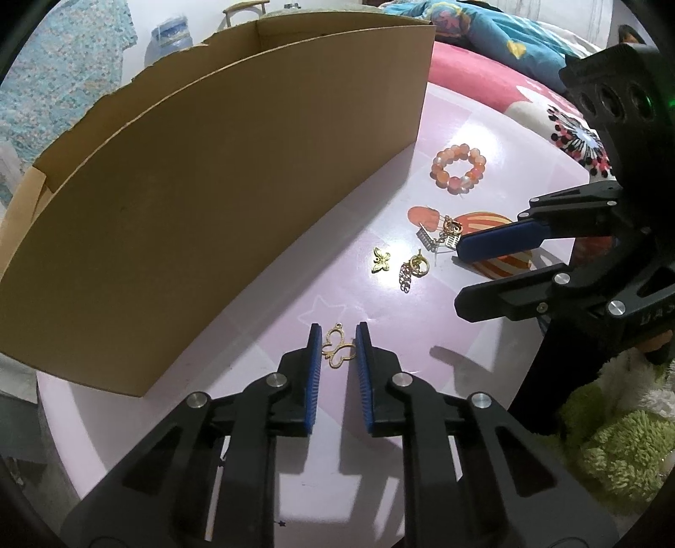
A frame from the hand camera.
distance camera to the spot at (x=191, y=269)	10.2 centimeters
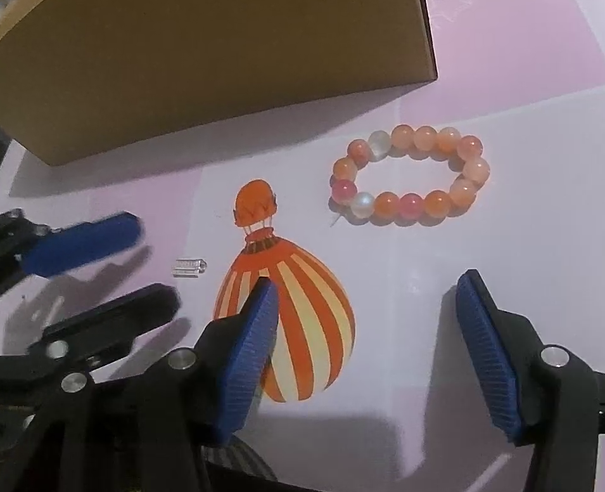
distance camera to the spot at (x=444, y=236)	13.1 centimeters
